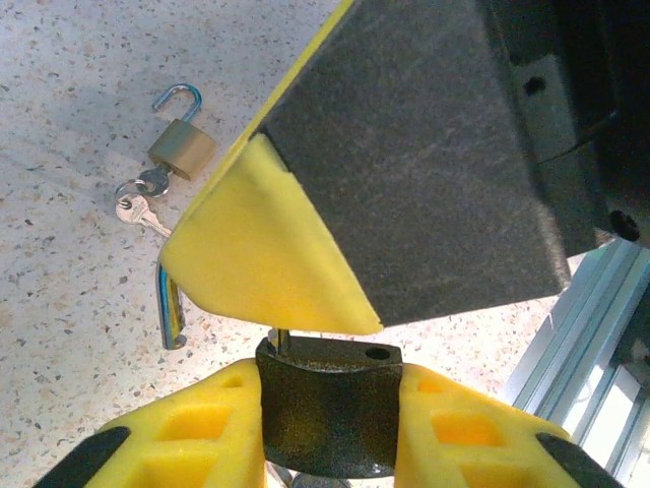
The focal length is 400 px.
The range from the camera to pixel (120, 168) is 20 centimeters.
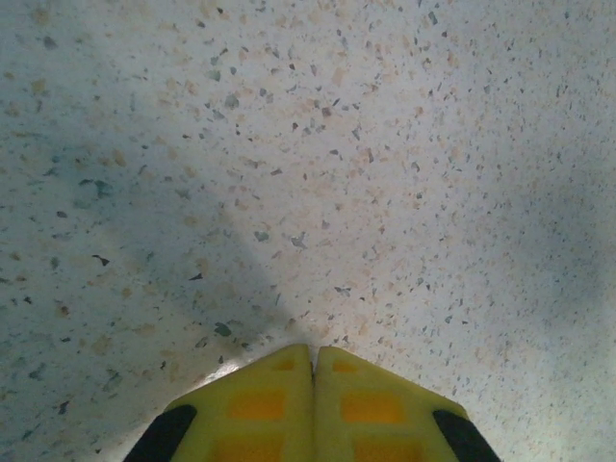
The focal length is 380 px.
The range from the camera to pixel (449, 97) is 14 centimeters.
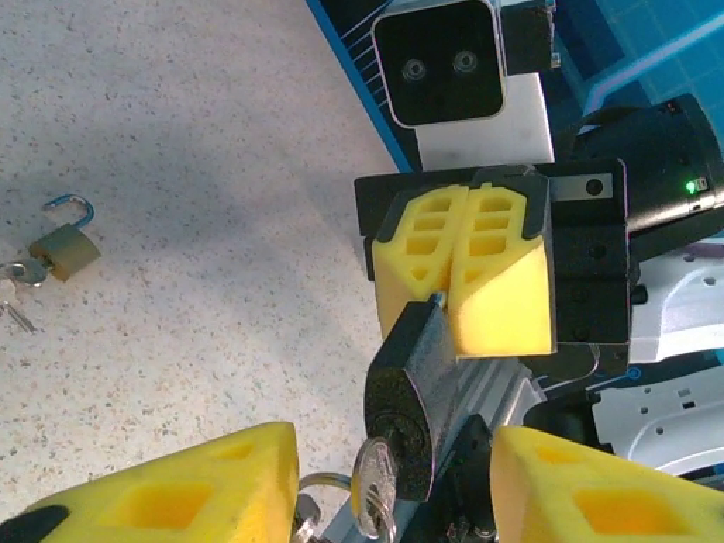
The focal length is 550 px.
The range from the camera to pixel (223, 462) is 8 centimeters.
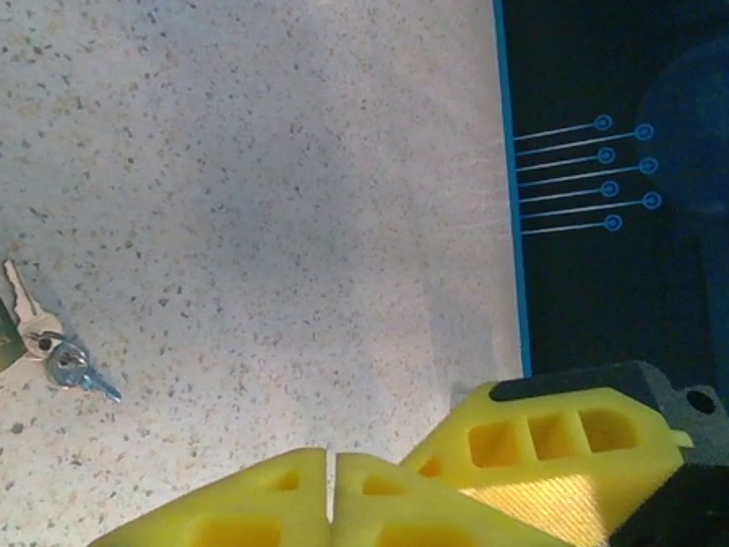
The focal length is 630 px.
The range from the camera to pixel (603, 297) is 68 centimeters.
